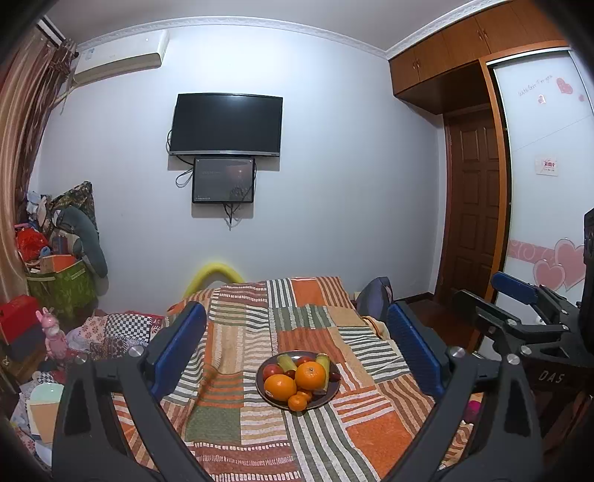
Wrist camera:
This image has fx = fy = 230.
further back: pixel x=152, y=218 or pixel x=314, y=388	pixel x=152, y=218
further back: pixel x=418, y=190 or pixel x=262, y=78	pixel x=418, y=190
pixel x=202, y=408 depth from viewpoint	0.34 m
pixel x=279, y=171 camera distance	1.52 m
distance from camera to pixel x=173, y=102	1.20 m
